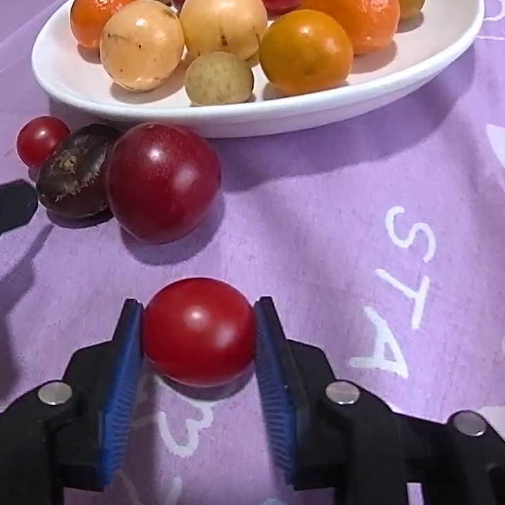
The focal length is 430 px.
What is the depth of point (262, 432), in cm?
10.7
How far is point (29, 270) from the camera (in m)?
0.166
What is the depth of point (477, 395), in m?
0.095
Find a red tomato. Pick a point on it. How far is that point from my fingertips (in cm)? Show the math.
Where the fingertips would meet: pixel (199, 325), depth ≈ 12.9 cm
Red tomato: pixel (197, 326), depth ≈ 10.5 cm
Forward = object depth − fingertip depth = 10.5 − 12.9 = -2.4 cm
Right of the fingertips ≈ -0.1 cm
Down from the fingertips ≈ -0.6 cm
Total distance = √(forward² + right² + down²) = √((-2.4)² + (-0.1)² + (-0.6)²) = 2.5 cm
